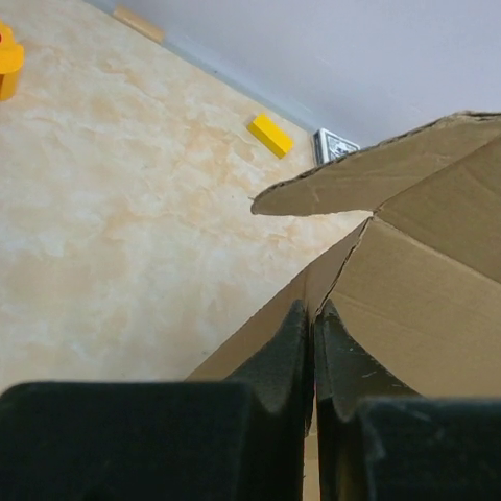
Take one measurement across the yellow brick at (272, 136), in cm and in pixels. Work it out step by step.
Real size ≈ 5.0 cm
Endpoints: (254, 118), (287, 152)
Apparent size = √((287 − 254)² + (152 − 118)²) = 47 px
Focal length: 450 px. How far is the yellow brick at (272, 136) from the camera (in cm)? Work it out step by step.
Depth = focal length × real size ÷ apparent size = 450 × 5.0 ÷ 47 = 47.9 cm
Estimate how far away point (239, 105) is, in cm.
49.9
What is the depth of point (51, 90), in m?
0.363
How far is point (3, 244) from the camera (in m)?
0.294
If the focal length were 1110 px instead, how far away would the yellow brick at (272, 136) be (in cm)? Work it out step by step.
Depth = focal length × real size ÷ apparent size = 1110 × 5.0 ÷ 47 = 118.1 cm
